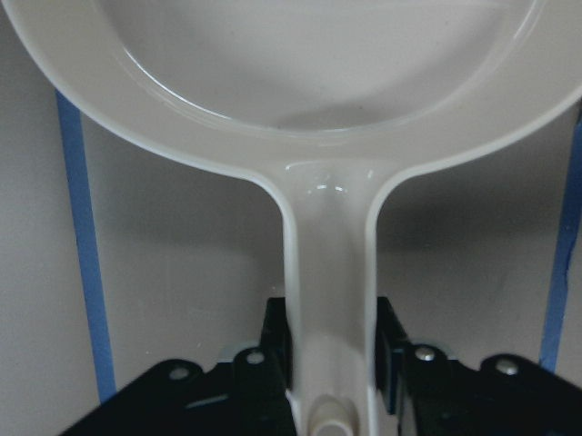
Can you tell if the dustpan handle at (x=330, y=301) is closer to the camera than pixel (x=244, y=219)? yes
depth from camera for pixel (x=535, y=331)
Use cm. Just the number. 22.3
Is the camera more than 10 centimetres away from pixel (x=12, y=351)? yes
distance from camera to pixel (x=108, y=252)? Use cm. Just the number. 20.9
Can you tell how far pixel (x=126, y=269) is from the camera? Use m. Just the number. 0.211
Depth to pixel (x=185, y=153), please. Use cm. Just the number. 14.5
